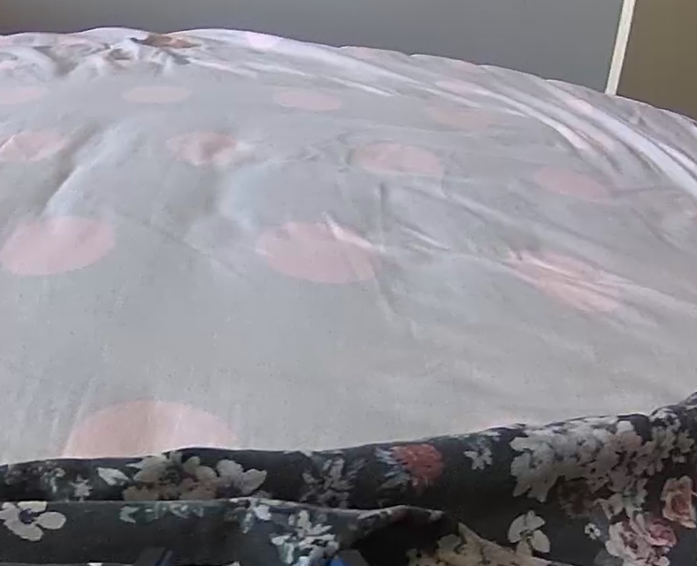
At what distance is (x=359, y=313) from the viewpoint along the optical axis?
33.3 centimetres

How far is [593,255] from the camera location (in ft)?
1.428

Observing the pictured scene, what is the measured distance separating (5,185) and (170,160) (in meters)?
0.124

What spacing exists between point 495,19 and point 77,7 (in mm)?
1068

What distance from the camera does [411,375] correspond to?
11.70 inches

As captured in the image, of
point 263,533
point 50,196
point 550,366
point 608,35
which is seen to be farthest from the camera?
point 608,35

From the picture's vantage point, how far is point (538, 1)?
1574 mm

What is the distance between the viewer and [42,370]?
10.54 inches

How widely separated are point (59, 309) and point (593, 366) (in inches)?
10.63

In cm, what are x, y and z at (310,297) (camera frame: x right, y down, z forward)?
(-1.9, 0.7, 34.1)

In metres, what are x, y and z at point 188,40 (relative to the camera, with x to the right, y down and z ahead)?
(-0.219, -0.362, 0.910)

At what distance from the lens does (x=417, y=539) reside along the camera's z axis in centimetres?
18.0

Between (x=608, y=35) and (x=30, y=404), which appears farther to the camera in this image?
(x=608, y=35)

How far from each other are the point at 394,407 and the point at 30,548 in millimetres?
167

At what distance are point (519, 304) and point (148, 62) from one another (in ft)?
1.968

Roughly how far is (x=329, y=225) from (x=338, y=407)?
0.166m

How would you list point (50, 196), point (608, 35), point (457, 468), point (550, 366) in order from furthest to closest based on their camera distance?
point (608, 35), point (50, 196), point (550, 366), point (457, 468)

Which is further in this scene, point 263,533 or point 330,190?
point 330,190

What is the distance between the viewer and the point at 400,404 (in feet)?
0.919

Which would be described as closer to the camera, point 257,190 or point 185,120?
point 257,190

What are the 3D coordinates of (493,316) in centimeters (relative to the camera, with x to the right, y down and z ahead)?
(7.7, 1.6, 35.0)

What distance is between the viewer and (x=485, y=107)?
739 millimetres

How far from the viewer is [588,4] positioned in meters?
1.562
